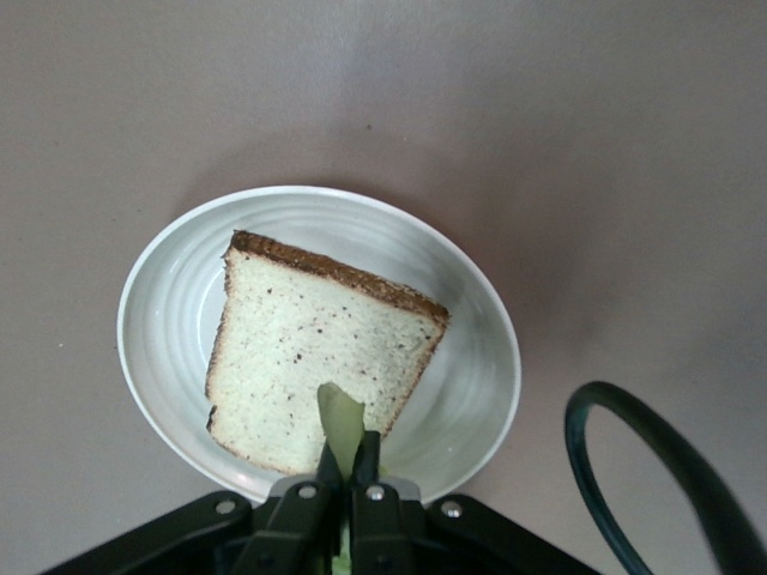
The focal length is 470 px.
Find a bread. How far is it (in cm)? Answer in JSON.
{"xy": [309, 320], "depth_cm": 22.3}
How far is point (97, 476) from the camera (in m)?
0.320
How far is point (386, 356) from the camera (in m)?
0.228
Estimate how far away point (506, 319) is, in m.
0.203
